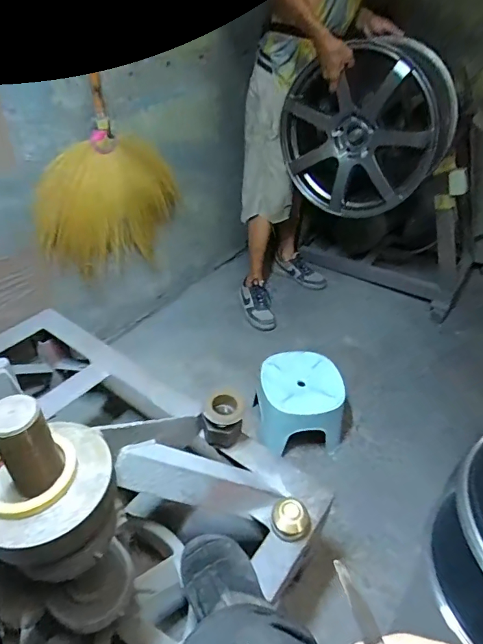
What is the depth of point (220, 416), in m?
0.825
